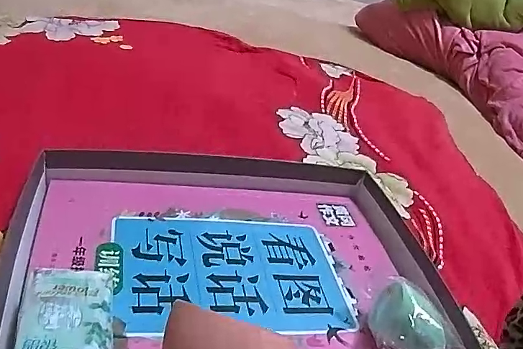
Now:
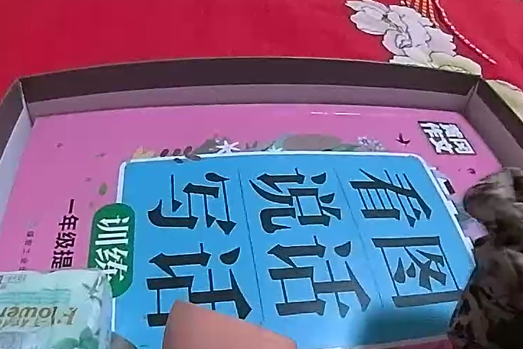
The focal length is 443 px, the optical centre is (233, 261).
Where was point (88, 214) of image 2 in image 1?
[92, 247]
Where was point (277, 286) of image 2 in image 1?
[211, 296]
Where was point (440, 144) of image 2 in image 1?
[330, 219]
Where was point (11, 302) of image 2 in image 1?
[60, 282]
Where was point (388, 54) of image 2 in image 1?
[302, 153]
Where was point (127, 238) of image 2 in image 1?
[118, 263]
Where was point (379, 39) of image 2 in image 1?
[298, 141]
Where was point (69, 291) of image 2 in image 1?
[94, 280]
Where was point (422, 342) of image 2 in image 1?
[300, 333]
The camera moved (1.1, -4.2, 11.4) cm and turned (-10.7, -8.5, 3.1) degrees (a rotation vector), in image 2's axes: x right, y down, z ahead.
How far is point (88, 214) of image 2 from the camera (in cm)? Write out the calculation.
Match in image 1: (92, 247)
Lens distortion: too large to triangulate
Depth: about 19.8 cm
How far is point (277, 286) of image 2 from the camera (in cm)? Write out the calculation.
Match in image 1: (211, 296)
Lens distortion: small
Corrected for the turn = (211, 296) rotated by (10.7, 8.5, -3.1) degrees = (277, 212)
Parallax in y = 212 - 286 = -74 px
Pixels from centre = 212 - 261 = -49 px
Depth = (focal length * move down - pixels from centre * move ahead) / parallax = (443 * (-4.2) - (-49) * 11.4) / (-74) = (-1860.6 - (-558.6)) / (-74) = -1302 / (-74) = 17.6 cm
